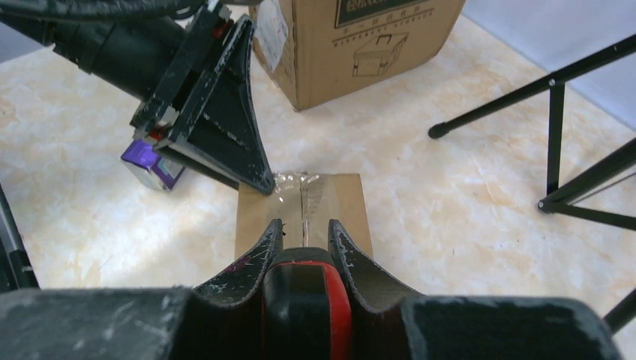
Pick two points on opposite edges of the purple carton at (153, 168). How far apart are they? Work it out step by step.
Actual size: about 6.0 cm
Edges: (126, 150), (175, 183)
Size in pixels = sqrt((175 - 126)^2 + (183 - 150)^2) = 59 px
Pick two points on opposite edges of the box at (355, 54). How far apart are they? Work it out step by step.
Actual size: about 26.4 cm
Edges: (256, 54), (436, 54)
Size in pixels = 436 - 256 = 180 px
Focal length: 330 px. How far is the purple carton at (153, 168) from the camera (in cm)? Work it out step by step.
Distance = focal length * actual size / size in pixels = 330 * 6.0 / 59 = 33.6 cm
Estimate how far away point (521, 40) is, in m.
0.536
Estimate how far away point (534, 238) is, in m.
0.367
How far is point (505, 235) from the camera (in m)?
0.367
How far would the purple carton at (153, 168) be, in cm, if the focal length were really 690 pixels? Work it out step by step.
Distance = focal length * actual size / size in pixels = 690 * 6.0 / 59 = 70.2 cm
